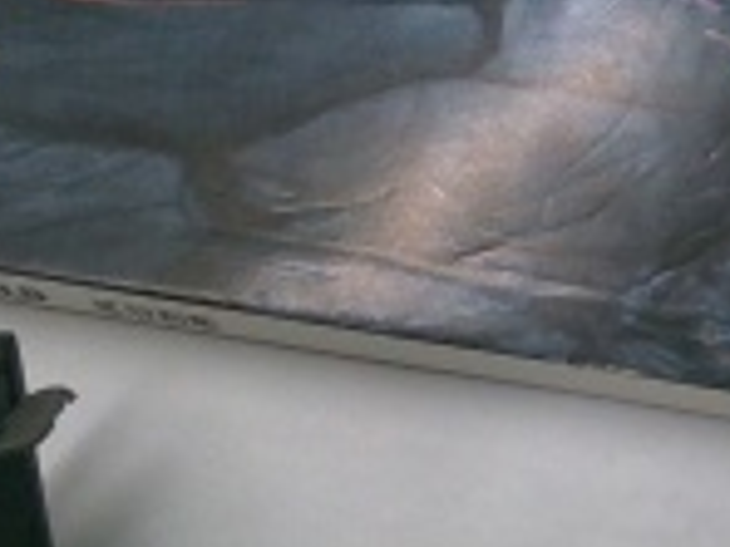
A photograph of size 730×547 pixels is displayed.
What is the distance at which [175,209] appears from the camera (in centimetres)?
9.7

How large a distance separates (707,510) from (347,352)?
0.035 meters

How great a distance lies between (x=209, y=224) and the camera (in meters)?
0.096

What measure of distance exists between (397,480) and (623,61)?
44mm

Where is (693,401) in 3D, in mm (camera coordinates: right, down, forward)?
(27, 11, 86)

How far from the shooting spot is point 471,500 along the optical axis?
0.095 meters

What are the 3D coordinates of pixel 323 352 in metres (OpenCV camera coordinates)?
(-0.003, 0.007, 0.093)

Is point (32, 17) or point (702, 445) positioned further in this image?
point (32, 17)

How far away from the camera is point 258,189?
0.098 metres

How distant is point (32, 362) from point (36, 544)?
1.9 cm

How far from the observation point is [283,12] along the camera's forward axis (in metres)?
0.106

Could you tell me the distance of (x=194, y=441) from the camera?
0.100 meters

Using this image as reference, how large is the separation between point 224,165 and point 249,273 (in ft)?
0.037

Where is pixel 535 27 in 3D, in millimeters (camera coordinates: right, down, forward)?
(16, -23, 102)

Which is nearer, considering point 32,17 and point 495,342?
point 495,342

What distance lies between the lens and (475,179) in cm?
9.6

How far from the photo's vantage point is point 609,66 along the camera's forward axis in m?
0.100

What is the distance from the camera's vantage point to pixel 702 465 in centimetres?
9.0

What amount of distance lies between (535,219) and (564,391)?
0.60 inches
